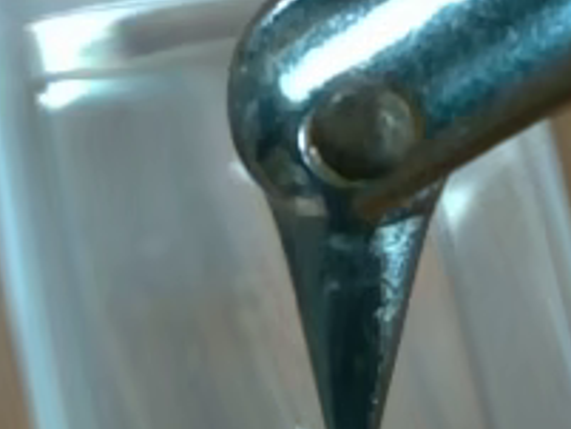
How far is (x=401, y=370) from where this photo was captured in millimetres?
397

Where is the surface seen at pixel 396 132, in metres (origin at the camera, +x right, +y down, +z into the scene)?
(0.009, -0.007, 0.074)

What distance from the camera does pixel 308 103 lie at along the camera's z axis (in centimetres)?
7.4

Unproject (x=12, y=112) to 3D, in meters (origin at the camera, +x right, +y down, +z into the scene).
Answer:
(-0.114, -0.043, 0.400)

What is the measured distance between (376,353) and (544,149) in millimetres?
362

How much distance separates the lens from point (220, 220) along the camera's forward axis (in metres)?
0.402

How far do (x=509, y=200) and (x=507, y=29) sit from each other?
364mm

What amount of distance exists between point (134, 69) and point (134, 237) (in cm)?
7.5

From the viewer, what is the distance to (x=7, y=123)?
0.398 metres

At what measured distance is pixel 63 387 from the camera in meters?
0.377

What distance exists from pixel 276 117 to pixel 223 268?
0.325m

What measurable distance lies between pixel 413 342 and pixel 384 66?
33.9cm

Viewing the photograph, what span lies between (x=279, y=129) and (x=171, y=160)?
33.4cm

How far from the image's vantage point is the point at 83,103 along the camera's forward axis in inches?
15.96

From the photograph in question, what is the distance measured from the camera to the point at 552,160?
42.4 cm

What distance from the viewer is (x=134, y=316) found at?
387mm

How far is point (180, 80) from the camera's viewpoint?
1.359ft

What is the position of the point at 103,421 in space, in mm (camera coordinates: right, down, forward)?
(-73, 84, 376)
